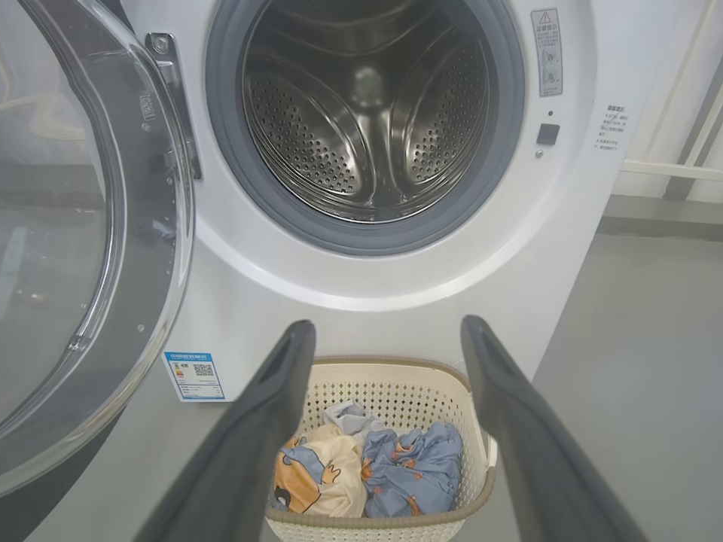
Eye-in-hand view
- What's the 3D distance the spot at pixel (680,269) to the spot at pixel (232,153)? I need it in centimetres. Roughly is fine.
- The distance is about 129cm.
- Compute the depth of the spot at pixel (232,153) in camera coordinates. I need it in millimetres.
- Close to 403mm.
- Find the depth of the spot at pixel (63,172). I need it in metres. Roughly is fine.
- Its depth is about 0.28m.
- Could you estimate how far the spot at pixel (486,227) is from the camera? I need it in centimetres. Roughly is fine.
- Maybe 45cm.
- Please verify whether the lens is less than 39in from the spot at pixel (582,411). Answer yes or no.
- yes
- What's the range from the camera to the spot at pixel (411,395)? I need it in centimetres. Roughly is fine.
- 56cm or so.
